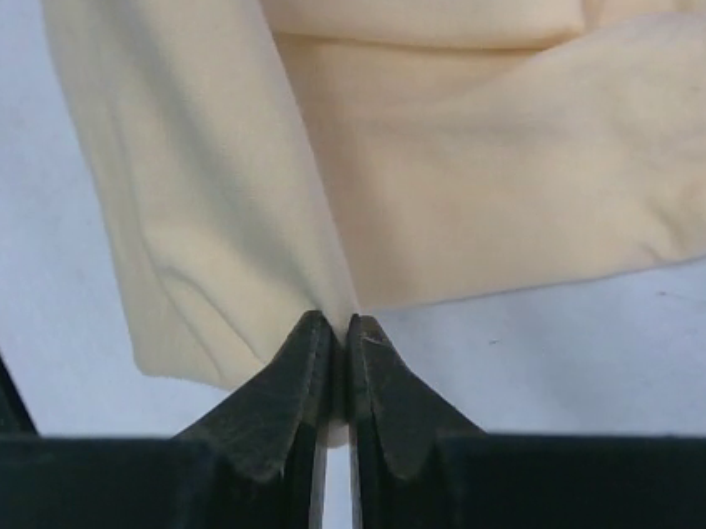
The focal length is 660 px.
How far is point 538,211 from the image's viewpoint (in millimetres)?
263

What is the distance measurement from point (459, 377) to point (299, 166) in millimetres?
133

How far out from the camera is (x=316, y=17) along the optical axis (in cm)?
27.1

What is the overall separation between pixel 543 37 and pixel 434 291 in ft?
0.362

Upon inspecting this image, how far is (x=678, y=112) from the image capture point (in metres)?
0.249

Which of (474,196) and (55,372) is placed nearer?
(474,196)

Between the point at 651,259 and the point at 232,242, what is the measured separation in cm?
16.2

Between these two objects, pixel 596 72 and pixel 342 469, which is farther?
pixel 342 469

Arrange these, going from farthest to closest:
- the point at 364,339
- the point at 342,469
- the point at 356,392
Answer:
the point at 342,469, the point at 364,339, the point at 356,392

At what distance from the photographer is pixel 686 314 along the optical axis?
25.4cm

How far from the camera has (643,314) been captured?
10.15 inches

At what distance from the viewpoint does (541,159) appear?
0.261m

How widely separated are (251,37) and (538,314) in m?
0.161

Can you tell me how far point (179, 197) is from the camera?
0.207 meters

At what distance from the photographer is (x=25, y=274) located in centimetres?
32.1

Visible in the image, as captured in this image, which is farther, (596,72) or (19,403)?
(19,403)

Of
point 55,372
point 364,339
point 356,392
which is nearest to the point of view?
point 356,392

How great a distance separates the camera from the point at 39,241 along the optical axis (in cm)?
31.8

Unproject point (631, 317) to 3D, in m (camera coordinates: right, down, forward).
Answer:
(0.110, 0.021, 0.259)

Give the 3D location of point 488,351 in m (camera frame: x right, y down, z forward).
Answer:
(0.056, 0.036, 0.272)

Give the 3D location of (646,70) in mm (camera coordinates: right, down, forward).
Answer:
(113, -75, 250)

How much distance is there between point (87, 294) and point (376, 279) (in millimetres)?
142

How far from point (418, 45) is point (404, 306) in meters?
0.108
